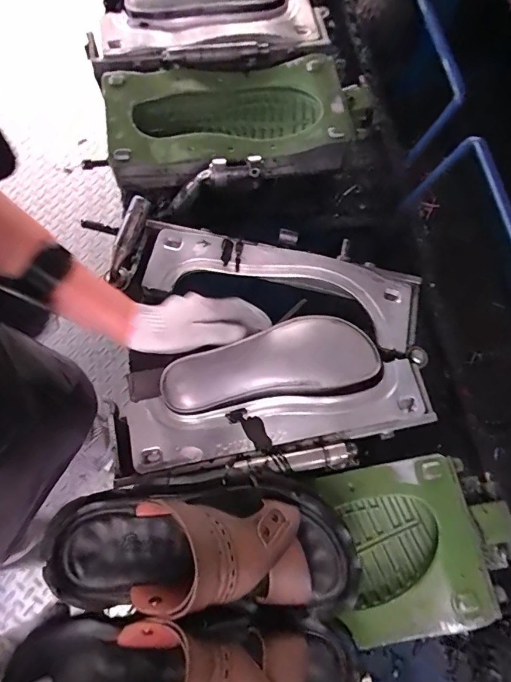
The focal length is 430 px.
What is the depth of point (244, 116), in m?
0.611
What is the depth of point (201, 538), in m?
0.356
